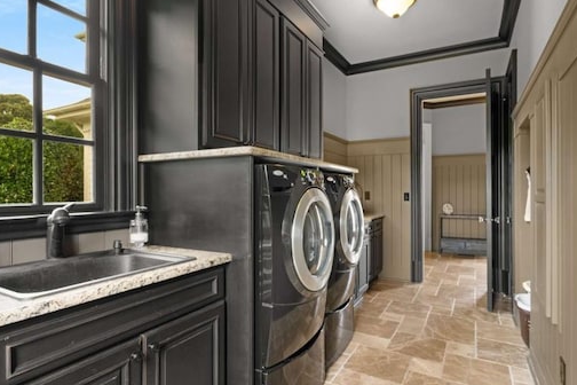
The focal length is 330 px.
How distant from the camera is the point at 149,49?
1.97 meters

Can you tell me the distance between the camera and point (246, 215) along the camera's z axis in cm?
162

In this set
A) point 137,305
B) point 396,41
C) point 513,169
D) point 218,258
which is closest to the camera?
point 137,305

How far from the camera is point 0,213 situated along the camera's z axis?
1472 millimetres

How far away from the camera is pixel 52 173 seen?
1.72 metres

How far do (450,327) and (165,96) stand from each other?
9.81 feet

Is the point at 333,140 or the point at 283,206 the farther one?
the point at 333,140

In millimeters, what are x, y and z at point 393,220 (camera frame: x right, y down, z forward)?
(1423, 378, 4390)

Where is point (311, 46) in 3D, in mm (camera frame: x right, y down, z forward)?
(214, -1310, 2916)

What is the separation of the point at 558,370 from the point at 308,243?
4.51ft

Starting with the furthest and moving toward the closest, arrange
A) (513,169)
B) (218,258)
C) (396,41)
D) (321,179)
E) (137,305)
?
1. (396,41)
2. (513,169)
3. (321,179)
4. (218,258)
5. (137,305)

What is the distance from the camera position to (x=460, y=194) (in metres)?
6.43

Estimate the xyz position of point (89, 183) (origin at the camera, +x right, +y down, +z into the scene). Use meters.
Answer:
(-1.11, -0.05, 1.87)

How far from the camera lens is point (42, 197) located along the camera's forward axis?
5.40 feet

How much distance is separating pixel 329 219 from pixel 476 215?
5307 mm

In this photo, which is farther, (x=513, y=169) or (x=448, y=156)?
(x=448, y=156)

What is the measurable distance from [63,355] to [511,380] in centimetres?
251

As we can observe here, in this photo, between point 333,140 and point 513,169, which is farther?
point 333,140

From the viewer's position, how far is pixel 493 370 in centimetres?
224

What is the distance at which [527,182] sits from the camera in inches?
106

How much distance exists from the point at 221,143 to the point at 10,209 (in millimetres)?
1010

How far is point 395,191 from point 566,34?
10.1ft

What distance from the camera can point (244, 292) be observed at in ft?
5.38
